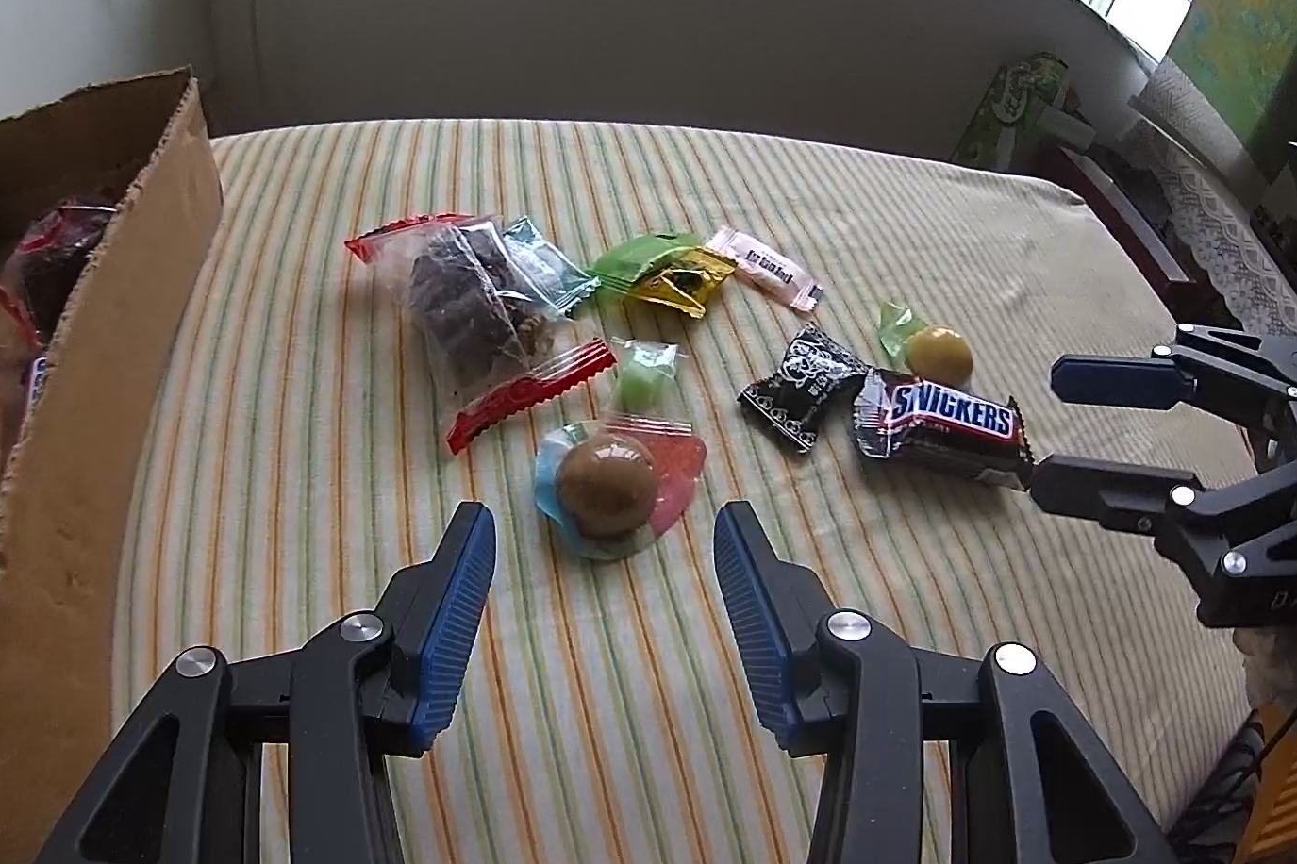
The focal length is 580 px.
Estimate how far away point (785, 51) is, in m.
0.633
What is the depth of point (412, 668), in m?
0.070
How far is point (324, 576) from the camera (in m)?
0.127
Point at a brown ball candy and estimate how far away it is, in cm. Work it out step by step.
Pixel: (607, 479)
Edge pixels: (581, 443), (638, 527)
Apparent span = √((638 - 581)² + (527 - 443)²) = 102 px
True span ≈ 2.7 cm
Depth = focal length · true span / apparent span = 580 · 2.7 / 102 = 15.4 cm
